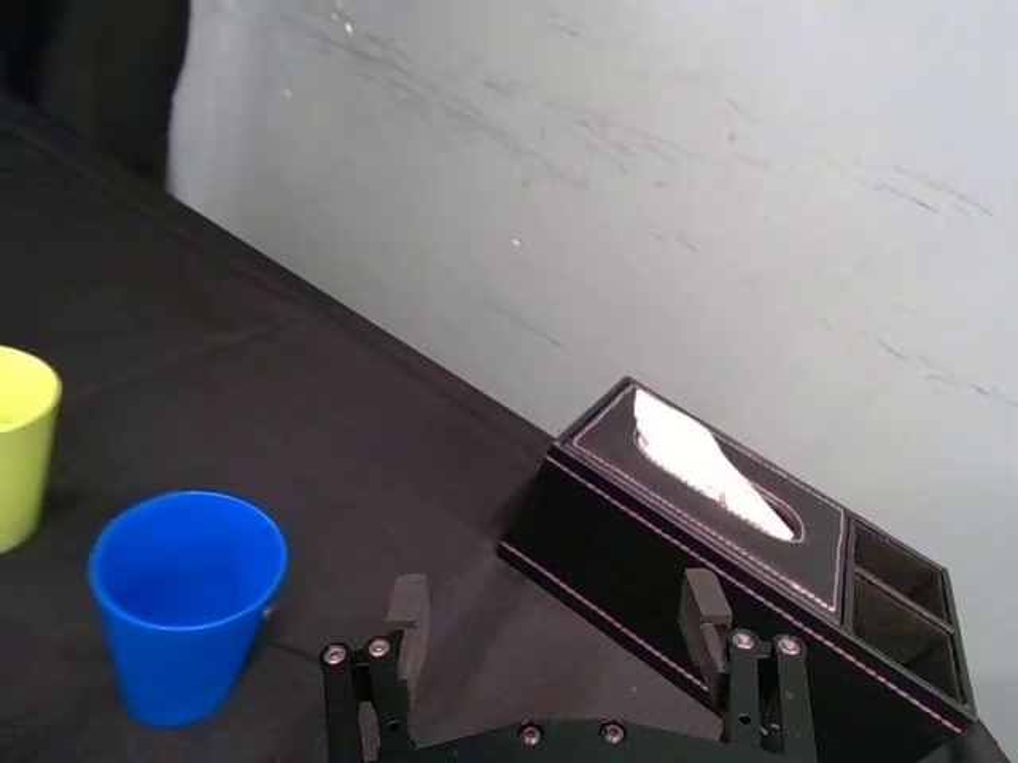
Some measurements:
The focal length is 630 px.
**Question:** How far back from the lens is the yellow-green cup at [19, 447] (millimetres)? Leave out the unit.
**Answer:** 255

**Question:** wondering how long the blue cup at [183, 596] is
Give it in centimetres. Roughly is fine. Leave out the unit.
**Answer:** 9

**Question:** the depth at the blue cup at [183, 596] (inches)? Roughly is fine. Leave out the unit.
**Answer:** 11

